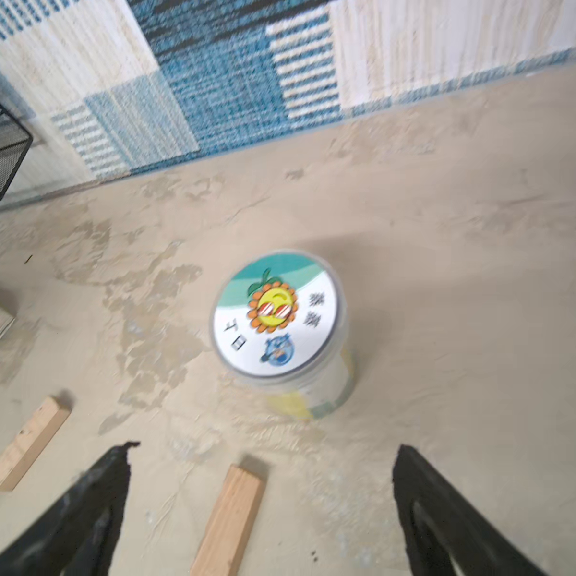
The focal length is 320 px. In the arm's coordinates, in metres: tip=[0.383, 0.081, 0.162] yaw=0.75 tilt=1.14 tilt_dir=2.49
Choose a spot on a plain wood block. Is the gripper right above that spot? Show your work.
Plain wood block: at (18, 457)
Spot straight below the gripper: (335, 509)
Gap right in the picture ≈ -0.272 m
Gap up in the picture ≈ 0.043 m
Picture right, in the arm's axes = (cos(yaw), sin(yaw)) = (cos(0.75), sin(0.75)) = (0.732, 0.682)
Picture up, in the arm's axes = (-sin(yaw), cos(yaw)) = (-0.682, 0.732)
Move = gap right × picture right + gap up × picture up = -0.272 × (0.732, 0.682) + 0.043 × (-0.682, 0.732) = (-0.228, -0.154) m
Goal = tip + move = (0.383, 0.081) + (-0.228, -0.154) = (0.155, -0.073) m
Distance to move = √((-0.228)² + (-0.154)²) = 0.275 m
Lined up (within 0.02 m)? 0.275 ≥ 0.02, so no
